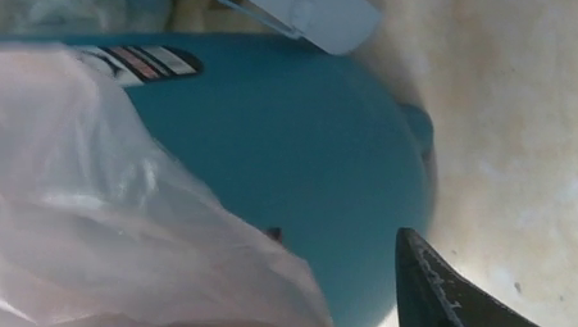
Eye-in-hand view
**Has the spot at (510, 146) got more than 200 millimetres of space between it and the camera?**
yep

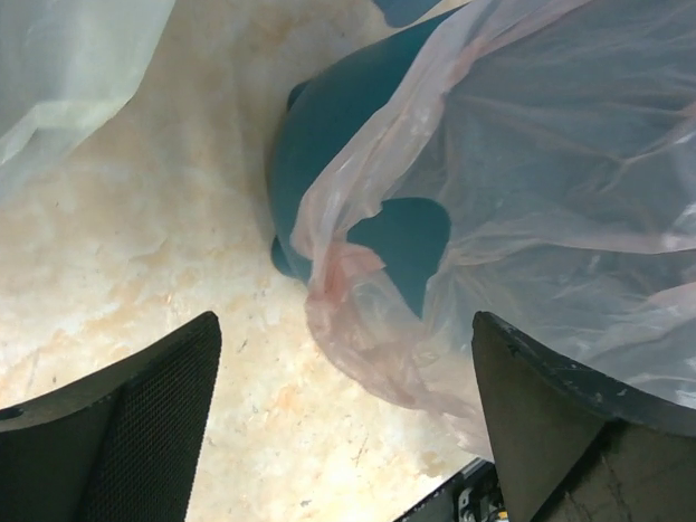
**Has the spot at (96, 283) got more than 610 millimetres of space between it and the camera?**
nope

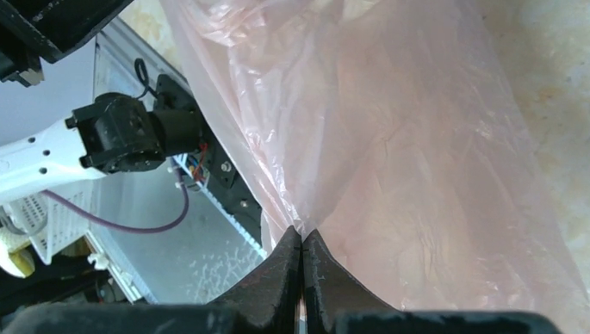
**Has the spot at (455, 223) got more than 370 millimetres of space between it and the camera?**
nope

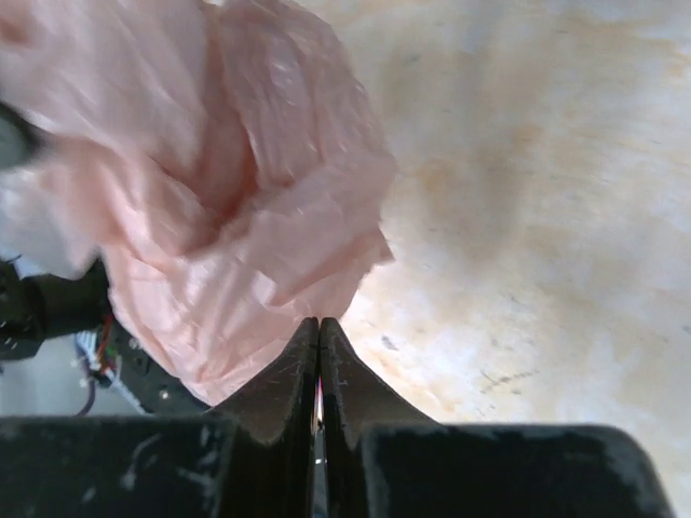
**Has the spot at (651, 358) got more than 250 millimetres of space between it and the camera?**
nope

